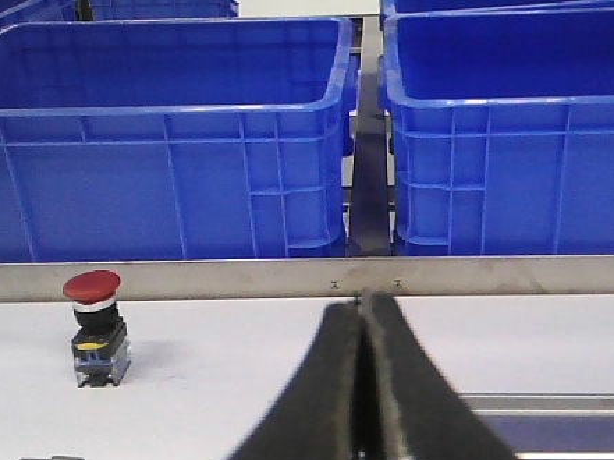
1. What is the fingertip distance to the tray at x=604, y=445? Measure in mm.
358 mm
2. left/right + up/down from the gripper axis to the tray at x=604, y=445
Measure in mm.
147 mm right / 231 mm down
